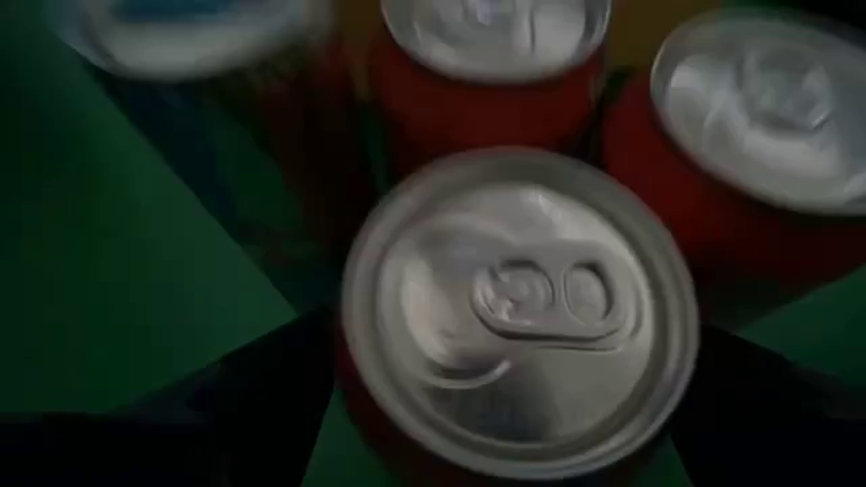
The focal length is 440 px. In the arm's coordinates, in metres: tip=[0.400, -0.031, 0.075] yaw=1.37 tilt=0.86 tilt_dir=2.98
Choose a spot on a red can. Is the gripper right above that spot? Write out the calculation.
Red can: pixel (521, 318)
Where the gripper would land: (477, 320)
Gap right in the picture ≈ 0.006 m
Gap up in the picture ≈ -0.012 m
Picture right, in the arm's axes = (cos(yaw), sin(yaw)) = (cos(1.37), sin(1.37)) = (0.199, 0.980)
Picture up, in the arm's axes = (-sin(yaw), cos(yaw)) = (-0.980, 0.199)
Move = gap right × picture right + gap up × picture up = 0.006 × (0.199, 0.980) + (-0.012) × (-0.980, 0.199) = (0.013, 0.003) m
New position = tip + move = (0.400, -0.031) + (0.013, 0.003) = (0.413, -0.028) m
Distance to move = √(0.013² + 0.003²) = 0.013 m
Lined up (within 0.02 m)? 0.013 < 0.02, so yes
